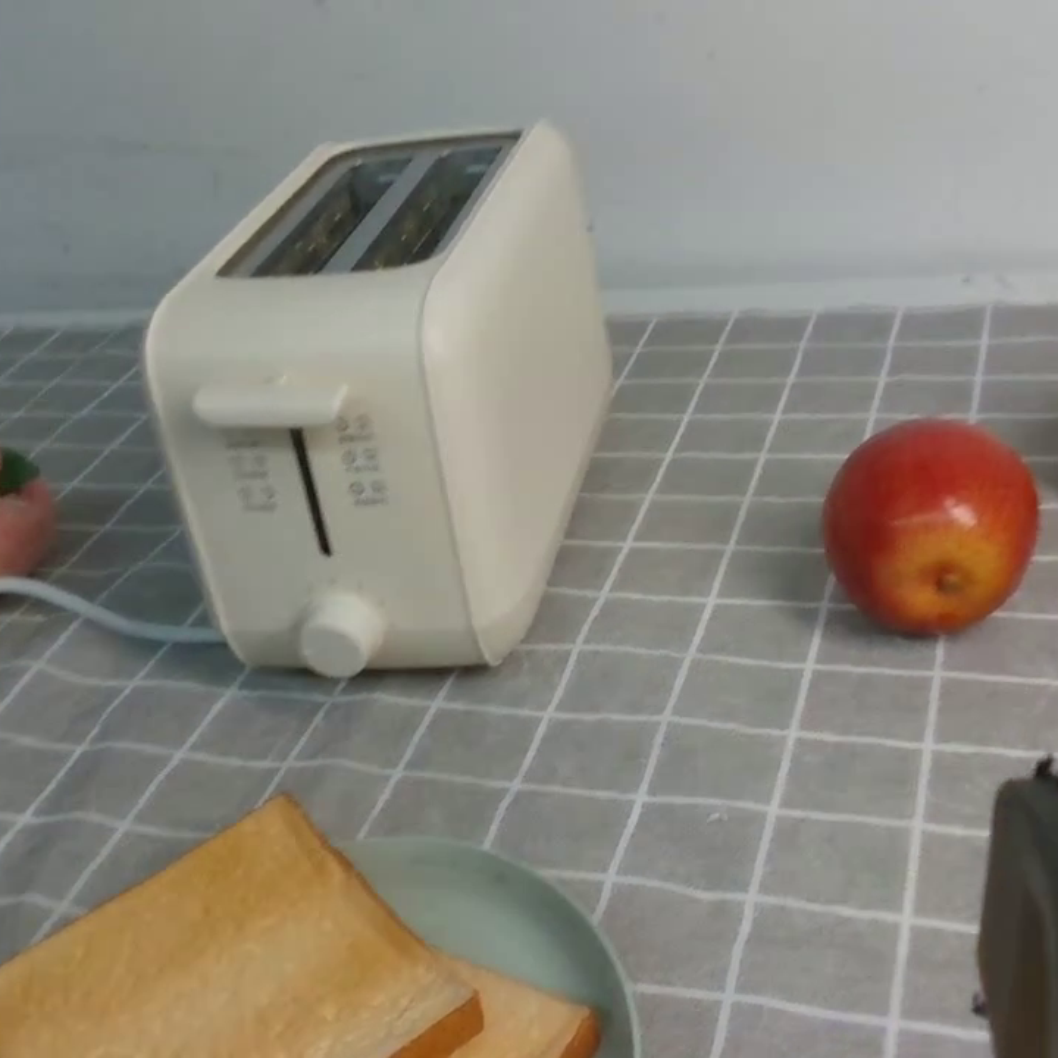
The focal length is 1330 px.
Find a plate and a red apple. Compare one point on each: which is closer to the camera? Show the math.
Plate: at (473, 901), depth ~ 44.2 cm
Red apple: at (930, 504), depth ~ 48.9 cm
Compare the depths: 44.2 < 48.9
Answer: plate
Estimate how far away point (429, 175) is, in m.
0.589
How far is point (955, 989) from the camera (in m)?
0.396
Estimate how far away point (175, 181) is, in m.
0.912
